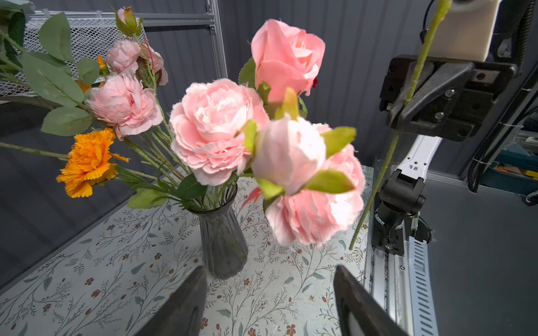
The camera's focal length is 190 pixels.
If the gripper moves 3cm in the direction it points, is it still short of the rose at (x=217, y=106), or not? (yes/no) yes
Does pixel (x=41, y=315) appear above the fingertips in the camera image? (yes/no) No.
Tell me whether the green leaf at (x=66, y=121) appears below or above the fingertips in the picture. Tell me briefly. In the picture, the green leaf at (x=66, y=121) is above the fingertips.
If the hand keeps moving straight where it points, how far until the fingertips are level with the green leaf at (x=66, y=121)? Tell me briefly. Looks like 14.9cm.
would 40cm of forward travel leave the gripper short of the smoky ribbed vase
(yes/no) no
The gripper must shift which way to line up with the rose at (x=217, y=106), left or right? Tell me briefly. Hmm, left.
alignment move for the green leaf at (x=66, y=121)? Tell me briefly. Shift 22.9cm left and 3.6cm up.
